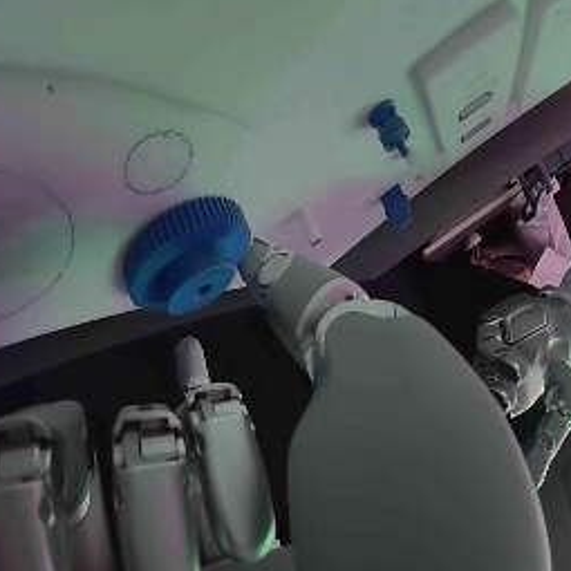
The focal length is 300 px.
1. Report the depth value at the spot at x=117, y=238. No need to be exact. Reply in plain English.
The camera sees the spot at x=117, y=238 at a depth of 11 cm.
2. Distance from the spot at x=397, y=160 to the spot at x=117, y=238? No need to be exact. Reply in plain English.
The real-world distance between the spot at x=117, y=238 and the spot at x=397, y=160 is approximately 17 cm.
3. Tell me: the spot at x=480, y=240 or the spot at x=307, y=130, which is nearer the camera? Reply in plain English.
Out of the spot at x=480, y=240 and the spot at x=307, y=130, closest to the camera is the spot at x=307, y=130.
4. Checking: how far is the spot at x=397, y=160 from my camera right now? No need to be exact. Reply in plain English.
The range from the camera to the spot at x=397, y=160 is 19 cm.
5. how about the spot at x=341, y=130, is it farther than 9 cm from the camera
Yes
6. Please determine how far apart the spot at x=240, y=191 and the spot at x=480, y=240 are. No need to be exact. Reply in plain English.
The Euclidean distance from the spot at x=240, y=191 to the spot at x=480, y=240 measures 224 cm.
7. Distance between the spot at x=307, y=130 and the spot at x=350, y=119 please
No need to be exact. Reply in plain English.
Measured in 3D, the distance from the spot at x=307, y=130 to the spot at x=350, y=119 is 2 cm.
